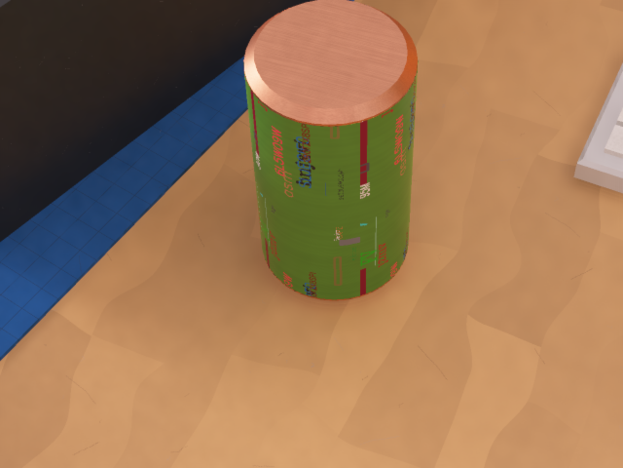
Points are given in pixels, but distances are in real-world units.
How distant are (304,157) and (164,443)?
0.437 feet

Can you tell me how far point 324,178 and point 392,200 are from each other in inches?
1.54

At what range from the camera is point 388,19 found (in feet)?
1.615

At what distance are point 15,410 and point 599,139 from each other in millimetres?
289

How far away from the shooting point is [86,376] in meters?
0.542

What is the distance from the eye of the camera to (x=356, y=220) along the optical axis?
0.513 metres

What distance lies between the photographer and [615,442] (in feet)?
1.693

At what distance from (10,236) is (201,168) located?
95 millimetres

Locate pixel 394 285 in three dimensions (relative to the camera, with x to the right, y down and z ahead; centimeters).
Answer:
(3.7, 2.3, 56.6)

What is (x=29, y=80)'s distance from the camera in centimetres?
53.9

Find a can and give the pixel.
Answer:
(332,145)

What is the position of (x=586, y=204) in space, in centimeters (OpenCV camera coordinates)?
(12.7, -1.4, 59.0)

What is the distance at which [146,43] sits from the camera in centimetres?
58.5

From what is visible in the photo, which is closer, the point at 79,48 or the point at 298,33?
the point at 298,33

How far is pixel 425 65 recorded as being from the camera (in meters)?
0.646

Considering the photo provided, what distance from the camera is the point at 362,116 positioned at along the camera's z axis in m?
0.467

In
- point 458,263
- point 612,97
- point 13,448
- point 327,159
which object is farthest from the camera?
point 612,97

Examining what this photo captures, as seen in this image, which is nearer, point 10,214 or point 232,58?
point 10,214
